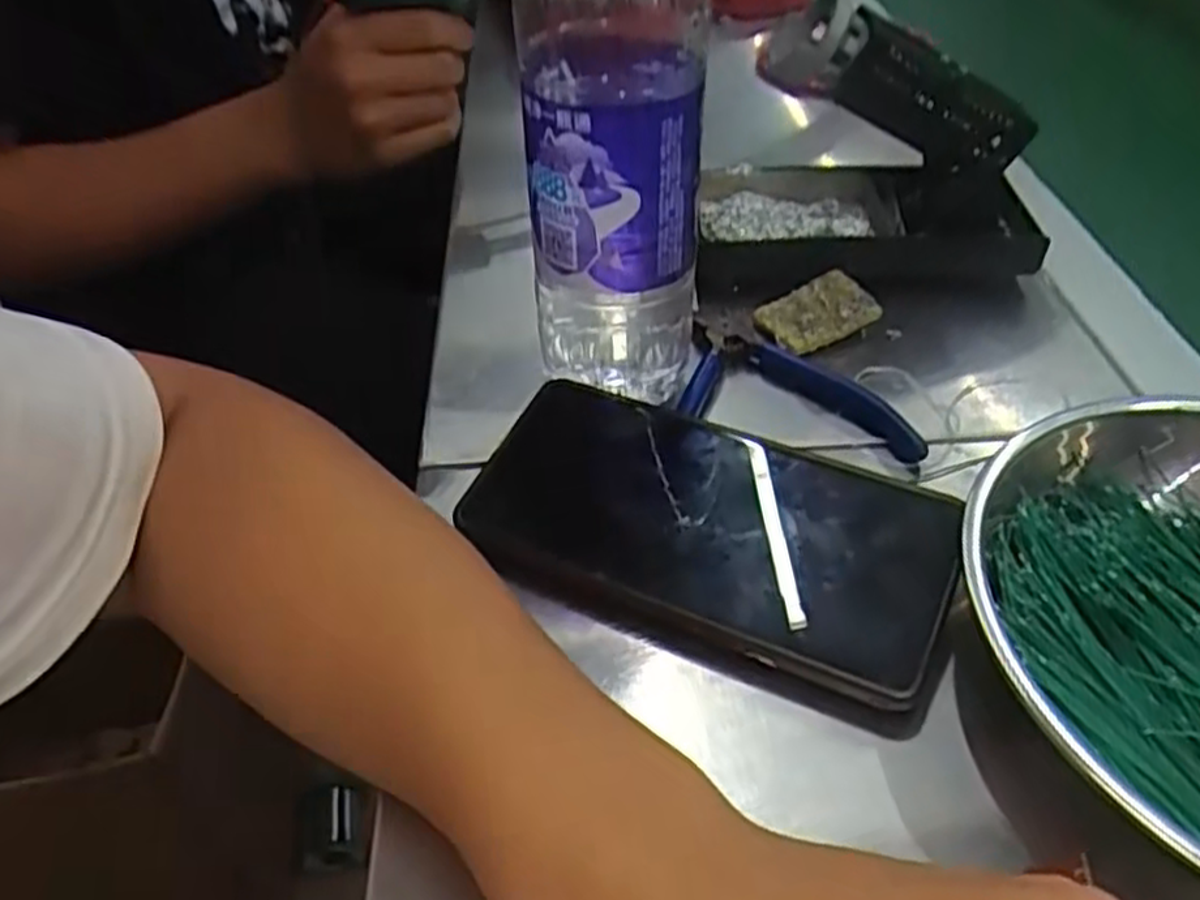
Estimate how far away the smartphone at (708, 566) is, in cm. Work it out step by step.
Opposite edges: (486, 462), (943, 620)
True size across the view ≈ 16.5 cm
Apparent size = √((943 − 486)² + (620 − 462)²) = 484 px
Focal length ≈ 900 px
Distance = focal length × true size / apparent size = 900 × 16.5 / 484 = 30.7 cm
